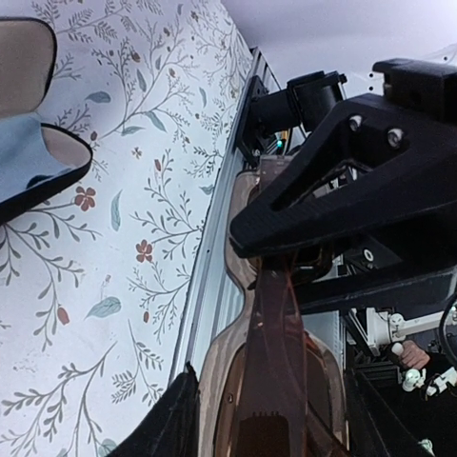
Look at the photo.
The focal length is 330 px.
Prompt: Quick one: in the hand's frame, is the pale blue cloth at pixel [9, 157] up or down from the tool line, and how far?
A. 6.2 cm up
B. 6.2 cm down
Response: A

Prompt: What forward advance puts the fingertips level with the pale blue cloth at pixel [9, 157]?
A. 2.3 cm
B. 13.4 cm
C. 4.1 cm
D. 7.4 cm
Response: D

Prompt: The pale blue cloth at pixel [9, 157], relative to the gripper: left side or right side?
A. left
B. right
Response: A

